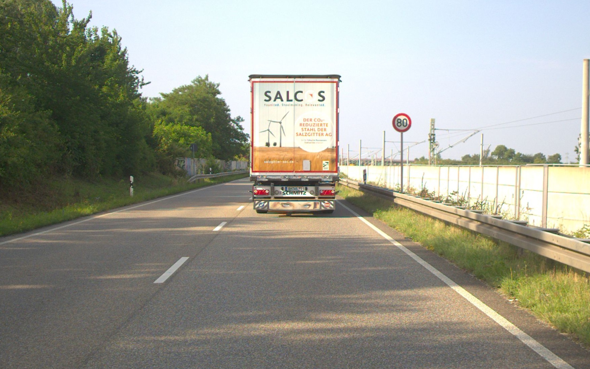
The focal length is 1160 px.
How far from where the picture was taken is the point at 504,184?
6684 centimetres

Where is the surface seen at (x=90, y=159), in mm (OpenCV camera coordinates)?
(-10353, -1247, 58613)

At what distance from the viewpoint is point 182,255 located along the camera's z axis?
19.4 metres

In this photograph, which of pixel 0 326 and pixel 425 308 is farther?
pixel 425 308

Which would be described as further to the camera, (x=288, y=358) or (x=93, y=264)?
(x=93, y=264)

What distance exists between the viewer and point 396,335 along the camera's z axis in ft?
35.1

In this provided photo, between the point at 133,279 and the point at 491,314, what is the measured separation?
522 centimetres

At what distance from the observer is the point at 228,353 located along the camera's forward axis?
30.7ft

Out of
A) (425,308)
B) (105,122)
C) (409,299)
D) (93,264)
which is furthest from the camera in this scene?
(105,122)

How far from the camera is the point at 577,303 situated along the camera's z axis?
12.0 m

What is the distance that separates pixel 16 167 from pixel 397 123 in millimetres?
12159

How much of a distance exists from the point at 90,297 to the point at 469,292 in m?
4.61

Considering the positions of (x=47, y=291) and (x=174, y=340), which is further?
(x=47, y=291)

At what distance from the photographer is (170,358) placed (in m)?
9.10

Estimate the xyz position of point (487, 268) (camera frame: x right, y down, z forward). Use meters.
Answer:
(2.68, 1.16, 16.12)

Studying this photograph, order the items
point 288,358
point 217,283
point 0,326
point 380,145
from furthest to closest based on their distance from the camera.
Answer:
point 380,145
point 217,283
point 0,326
point 288,358

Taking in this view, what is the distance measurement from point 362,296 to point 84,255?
694cm

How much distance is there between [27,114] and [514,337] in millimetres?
30001

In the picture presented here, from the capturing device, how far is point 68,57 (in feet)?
184

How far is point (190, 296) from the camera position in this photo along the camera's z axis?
13472 millimetres

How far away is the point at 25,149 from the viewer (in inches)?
1469

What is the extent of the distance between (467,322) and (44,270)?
7.19m

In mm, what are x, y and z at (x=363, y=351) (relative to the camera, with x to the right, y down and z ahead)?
(567, 1373, 9592)
